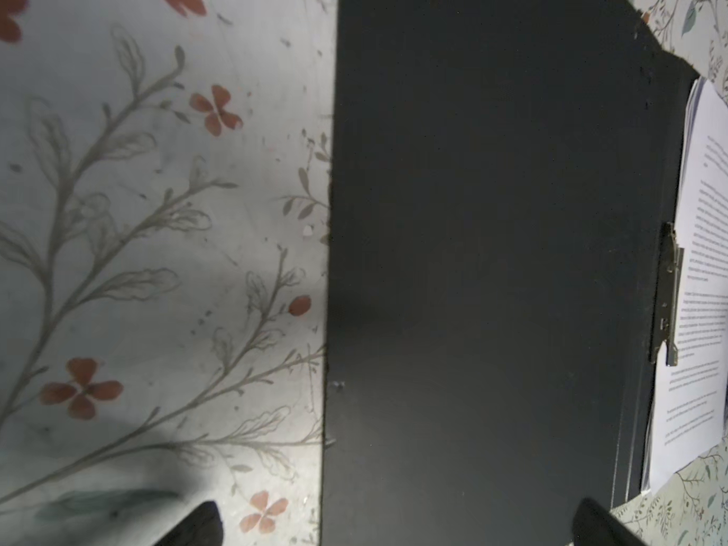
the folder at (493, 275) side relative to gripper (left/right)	right
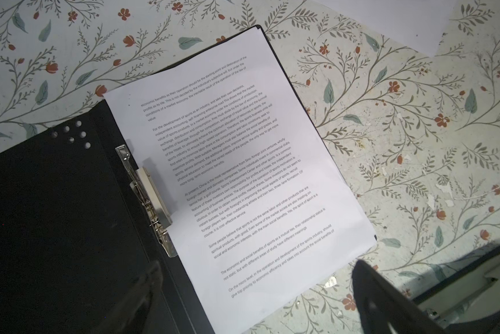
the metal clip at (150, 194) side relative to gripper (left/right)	left
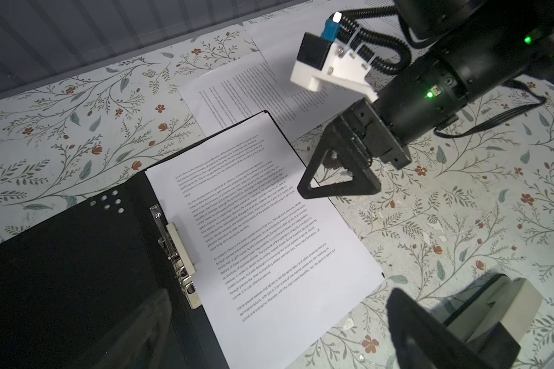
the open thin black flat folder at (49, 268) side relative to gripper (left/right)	left
